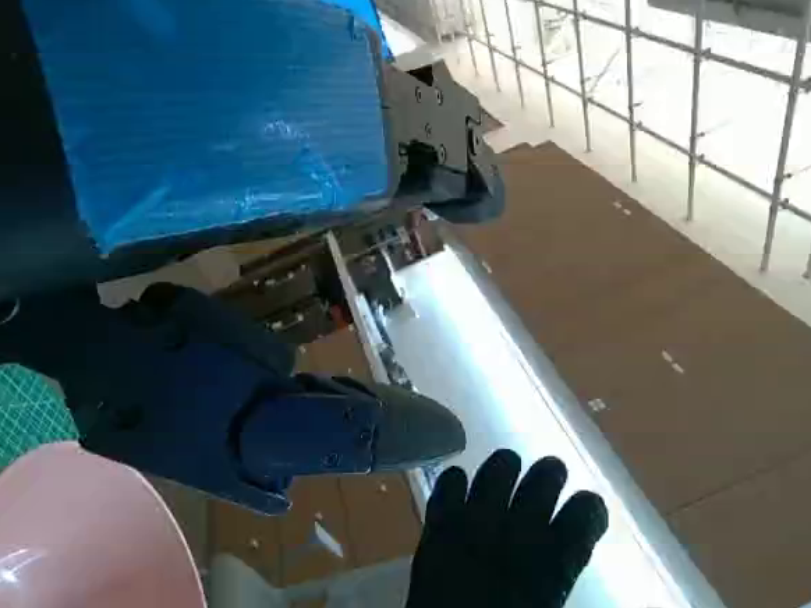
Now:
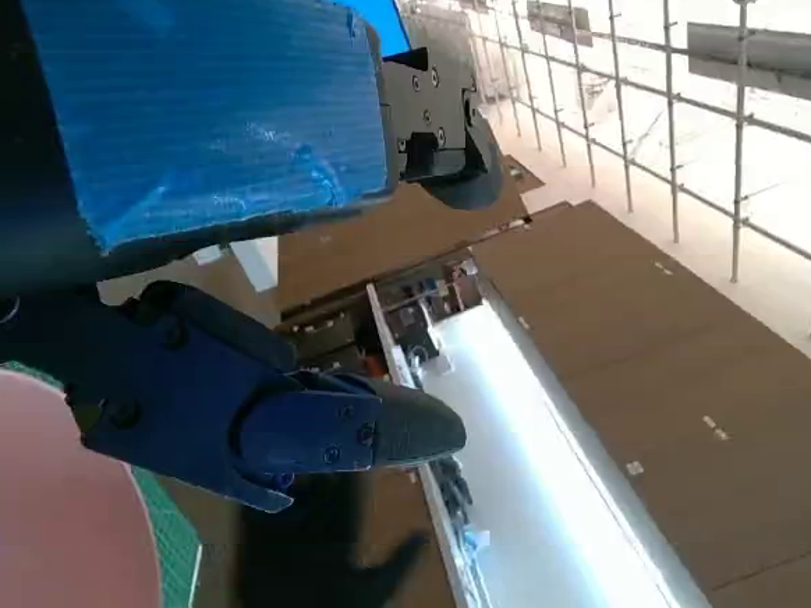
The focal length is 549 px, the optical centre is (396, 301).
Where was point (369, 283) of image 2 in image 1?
[329, 233]
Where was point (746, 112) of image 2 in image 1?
[703, 46]
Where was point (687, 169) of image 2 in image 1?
[645, 107]
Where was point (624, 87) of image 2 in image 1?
[583, 21]
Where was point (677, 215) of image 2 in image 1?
[635, 154]
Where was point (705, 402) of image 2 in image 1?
[663, 338]
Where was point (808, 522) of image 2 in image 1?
[756, 445]
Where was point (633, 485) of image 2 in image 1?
[596, 422]
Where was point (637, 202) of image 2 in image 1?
[595, 142]
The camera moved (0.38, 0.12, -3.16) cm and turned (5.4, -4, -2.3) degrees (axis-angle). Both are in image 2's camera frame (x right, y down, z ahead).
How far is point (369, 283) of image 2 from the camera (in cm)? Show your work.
Same point in image 1: (329, 233)
Lens distortion: small
Without the rotation = (329, 233) rotated by (-5.4, 4, 2.3) degrees = (370, 284)
Disparity in x = 370 - 369 = 1 px, too small to triangulate
Depth by eye: about 368.2 cm
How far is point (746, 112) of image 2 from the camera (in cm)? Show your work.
Same point in image 1: (703, 46)
Lens distortion: small
Without the rotation = (703, 46) rotated by (-5.4, 4, 2.3) degrees = (752, 110)
Disparity in x = 752 - 746 = 6 px, too small to triangulate
Depth by eye: about 277.9 cm
